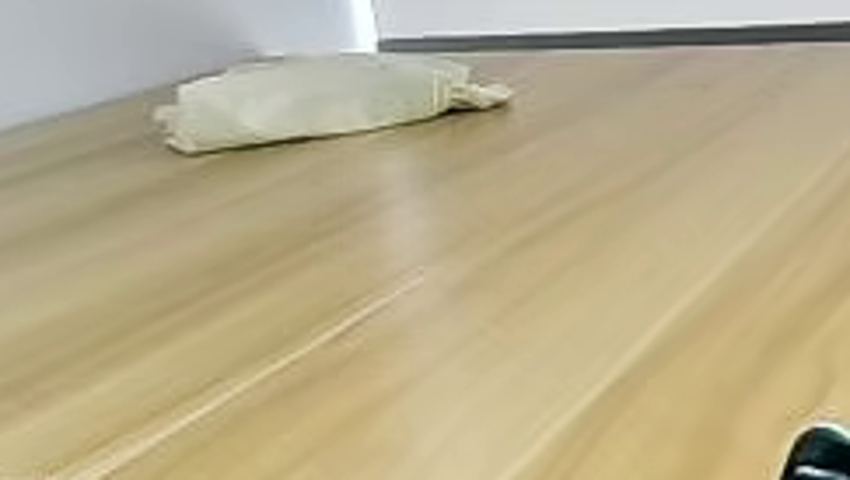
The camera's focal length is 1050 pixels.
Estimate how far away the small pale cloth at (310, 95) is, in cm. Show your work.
True size ≈ 19.6 cm
Endpoints: (155, 116), (470, 75)
Size in the image = sqrt((470 - 155)^2 + (116 - 75)^2) = 318 px
Depth = focal length * true size / size in the image = 1050 * 19.6 / 318 = 64.7 cm
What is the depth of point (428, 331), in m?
0.392
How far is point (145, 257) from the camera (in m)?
0.487
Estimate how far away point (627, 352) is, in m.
0.360
